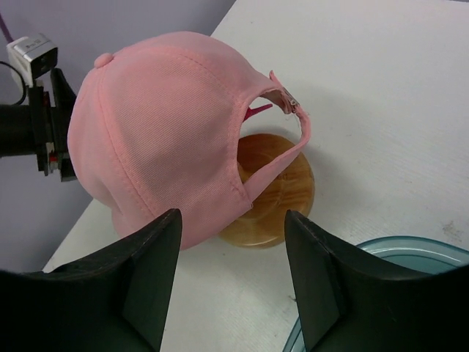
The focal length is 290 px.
1. For a person standing where the camera is and facing the same way, which hand, right or left, is nearer to the pink hat?
A) left
B) right
A
2. Suppose the image is cut in two down the middle and only the right piece is saved. Is the pink hat in the saved piece?
A) no
B) yes
A
